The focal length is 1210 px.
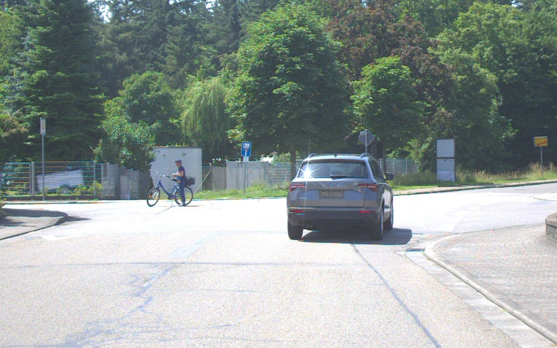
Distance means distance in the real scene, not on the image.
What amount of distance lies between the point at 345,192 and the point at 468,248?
2.51 meters

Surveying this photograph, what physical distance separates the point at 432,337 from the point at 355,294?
3.30 m

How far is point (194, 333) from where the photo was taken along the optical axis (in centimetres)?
1060

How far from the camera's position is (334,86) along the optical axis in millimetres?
60951

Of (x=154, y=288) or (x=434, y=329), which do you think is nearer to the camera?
(x=434, y=329)

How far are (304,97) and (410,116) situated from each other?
7.96 meters

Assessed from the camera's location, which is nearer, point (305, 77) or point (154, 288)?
point (154, 288)

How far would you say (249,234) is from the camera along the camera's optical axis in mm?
23752

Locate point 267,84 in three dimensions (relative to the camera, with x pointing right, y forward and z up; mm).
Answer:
(-532, 60440, 4417)

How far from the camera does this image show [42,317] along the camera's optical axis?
1190 centimetres

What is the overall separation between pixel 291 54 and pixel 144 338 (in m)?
50.4

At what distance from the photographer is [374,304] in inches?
506

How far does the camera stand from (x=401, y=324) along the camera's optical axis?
1128cm

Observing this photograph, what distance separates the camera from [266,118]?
61.2 m

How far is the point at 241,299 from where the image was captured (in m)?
13.2

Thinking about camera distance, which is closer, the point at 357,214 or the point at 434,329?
the point at 434,329

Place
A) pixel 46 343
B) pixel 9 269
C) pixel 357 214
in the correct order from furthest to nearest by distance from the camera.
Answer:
pixel 357 214, pixel 9 269, pixel 46 343

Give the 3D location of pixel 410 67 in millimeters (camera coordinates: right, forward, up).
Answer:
(7098, 65022, 5697)

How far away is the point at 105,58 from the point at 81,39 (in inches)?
69.0

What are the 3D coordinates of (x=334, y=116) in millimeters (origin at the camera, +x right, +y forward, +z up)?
(2834, 60749, 2866)

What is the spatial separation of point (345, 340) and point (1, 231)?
17246mm

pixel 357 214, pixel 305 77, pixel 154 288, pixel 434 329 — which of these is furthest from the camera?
pixel 305 77

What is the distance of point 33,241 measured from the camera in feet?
77.2
